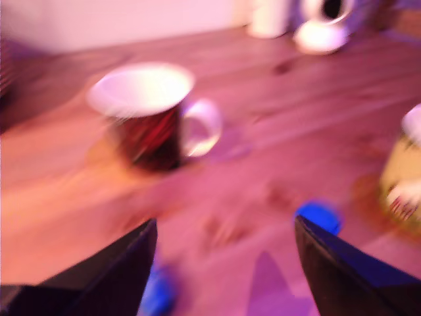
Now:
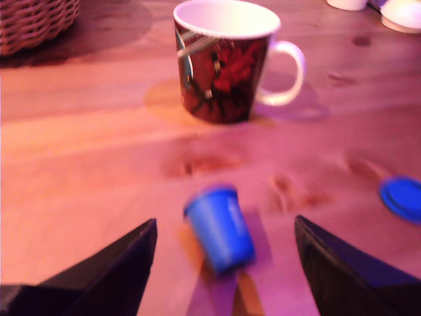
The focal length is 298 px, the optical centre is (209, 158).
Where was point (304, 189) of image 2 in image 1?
[231, 227]
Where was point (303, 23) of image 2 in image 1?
[229, 58]
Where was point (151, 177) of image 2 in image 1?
[93, 241]
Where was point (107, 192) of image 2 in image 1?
[52, 265]
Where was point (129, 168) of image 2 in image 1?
[72, 236]
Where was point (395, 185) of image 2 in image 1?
[305, 210]
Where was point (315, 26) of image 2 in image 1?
[239, 60]
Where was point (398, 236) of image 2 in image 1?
hidden
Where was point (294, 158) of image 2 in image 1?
[222, 198]
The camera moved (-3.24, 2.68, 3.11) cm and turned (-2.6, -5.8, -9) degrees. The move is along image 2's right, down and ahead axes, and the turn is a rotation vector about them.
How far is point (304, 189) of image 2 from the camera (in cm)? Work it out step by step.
Same point in image 1: (231, 227)
Lens distortion: small
Corrected for the turn = (231, 227) rotated by (2.6, 5.8, 9) degrees = (251, 219)
Parallax in x = 251 - 304 = -53 px
Pixels from centre = 251 - 209 = 42 px
Depth = (focal length × move right - pixels from centre × move ahead) / parallax = (298 × (-3.24) - 42 × 3.11) / (-53) = (-965.52 - 130.62) / (-53) = -1096.14 / (-53) = 20.7 cm
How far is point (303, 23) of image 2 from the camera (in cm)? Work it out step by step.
Same point in image 1: (229, 58)
Lens distortion: small
Corrected for the turn = (229, 58) rotated by (2.6, 5.8, 9) degrees = (277, 48)
Parallax in x = 277 - 303 = -26 px
Pixels from centre = 277 - 209 = 68 px
Depth = (focal length × move right - pixels from centre × move ahead) / parallax = (298 × (-3.24) - 68 × 3.11) / (-26) = (-965.52 - 211.48) / (-26) = -1177 / (-26) = 45.3 cm
